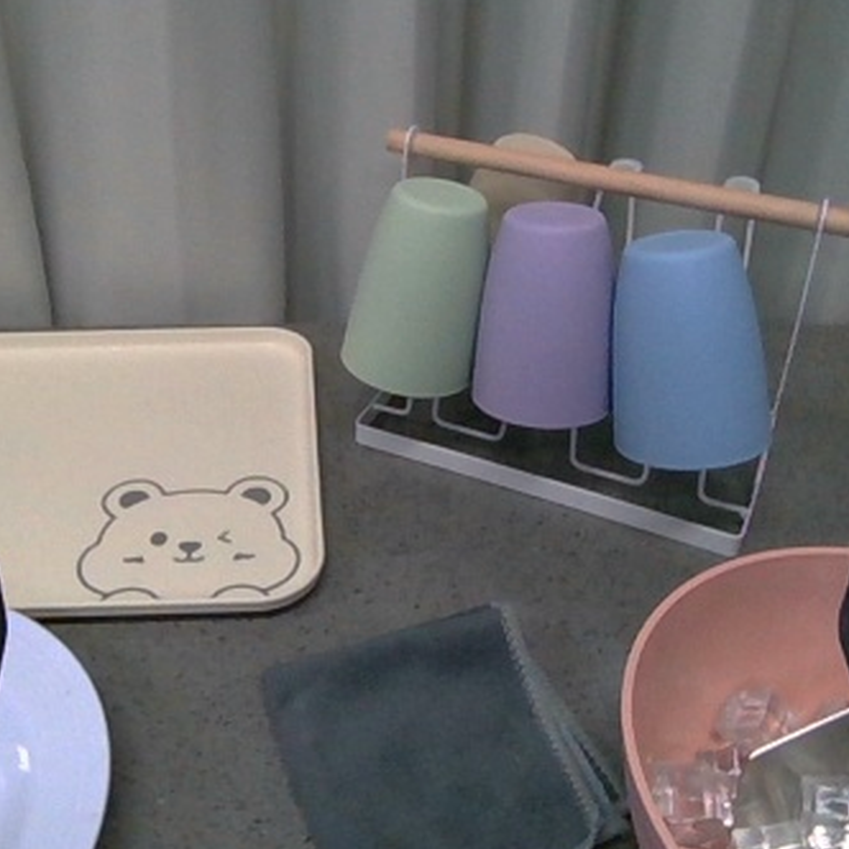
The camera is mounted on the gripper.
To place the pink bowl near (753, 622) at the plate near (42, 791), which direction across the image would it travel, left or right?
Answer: left
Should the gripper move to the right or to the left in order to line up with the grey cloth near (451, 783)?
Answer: right
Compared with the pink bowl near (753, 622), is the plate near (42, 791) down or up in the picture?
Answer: down
